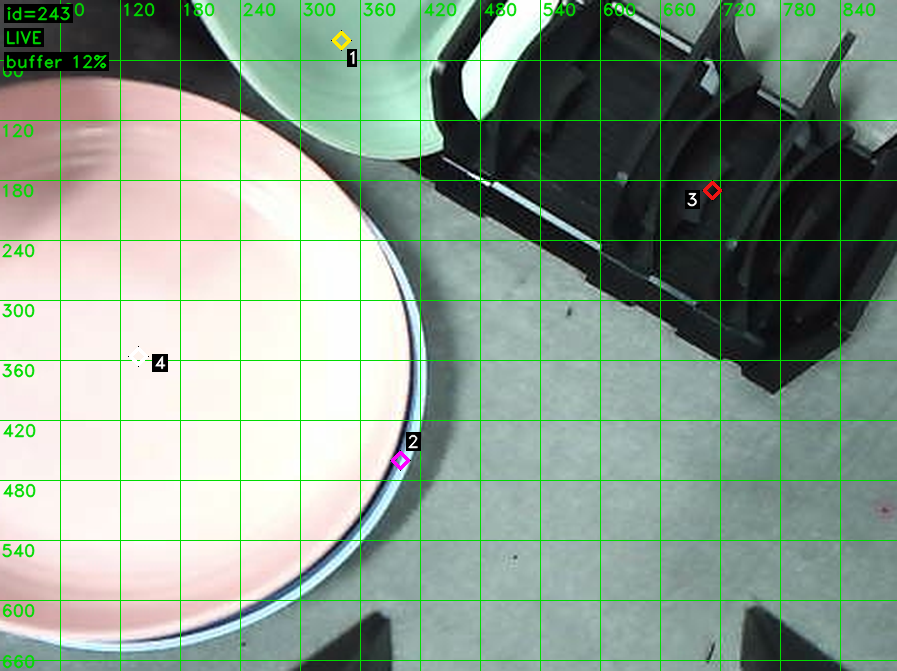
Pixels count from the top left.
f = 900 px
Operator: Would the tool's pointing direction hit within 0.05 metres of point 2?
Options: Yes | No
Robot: No
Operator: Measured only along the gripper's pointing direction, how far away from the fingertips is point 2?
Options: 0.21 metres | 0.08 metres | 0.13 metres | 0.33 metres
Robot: 0.21 metres
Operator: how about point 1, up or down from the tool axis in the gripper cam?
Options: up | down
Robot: up
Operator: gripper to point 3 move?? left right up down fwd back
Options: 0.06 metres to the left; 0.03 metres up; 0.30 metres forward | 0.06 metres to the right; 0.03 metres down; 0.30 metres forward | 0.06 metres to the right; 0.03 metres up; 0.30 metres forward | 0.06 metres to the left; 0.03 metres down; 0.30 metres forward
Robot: 0.06 metres to the right; 0.03 metres up; 0.30 metres forward
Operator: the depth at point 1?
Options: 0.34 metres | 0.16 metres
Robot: 0.34 metres
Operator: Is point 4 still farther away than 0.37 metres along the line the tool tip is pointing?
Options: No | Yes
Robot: No
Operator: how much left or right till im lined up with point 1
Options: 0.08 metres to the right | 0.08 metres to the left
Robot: 0.08 metres to the left
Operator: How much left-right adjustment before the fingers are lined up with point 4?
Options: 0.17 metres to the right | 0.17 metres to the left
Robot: 0.17 metres to the left
